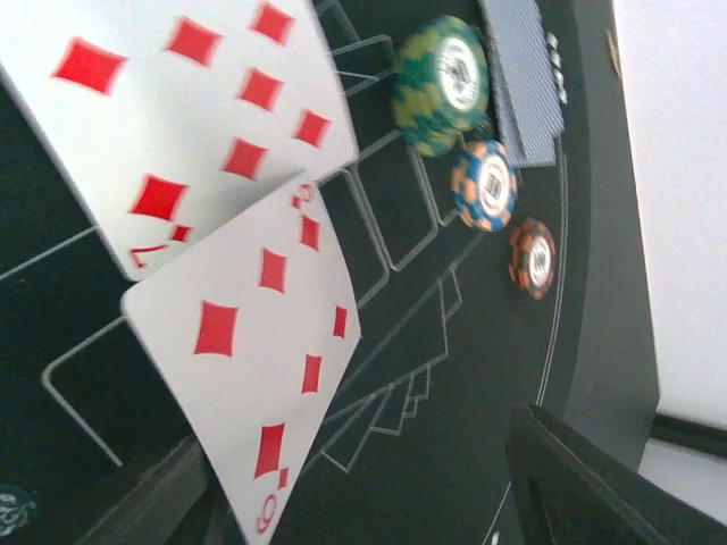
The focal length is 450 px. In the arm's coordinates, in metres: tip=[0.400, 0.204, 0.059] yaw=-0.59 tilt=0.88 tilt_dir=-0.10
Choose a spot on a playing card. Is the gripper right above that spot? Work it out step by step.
Playing card: pixel (258, 374)
Where the gripper would land: (298, 400)
Gap right in the image ≈ -0.013 m
Gap up in the image ≈ 0.011 m
Image right, in the arm's axes = (cos(yaw), sin(yaw)) = (cos(-0.59), sin(-0.59)) = (0.831, -0.556)
Image up, in the arm's axes = (-sin(yaw), cos(yaw)) = (0.556, 0.831)
Move = gap right × image right + gap up × image up = -0.013 × (0.831, -0.556) + 0.011 × (0.556, 0.831) = (-0.005, 0.016) m
Target = tip + move = (0.400, 0.204) + (-0.005, 0.016) = (0.395, 0.220) m
Length of the move = √((-0.005)² + 0.016²) = 0.017 m
Lined up (within 0.02 m)? 0.017 < 0.02, so yes
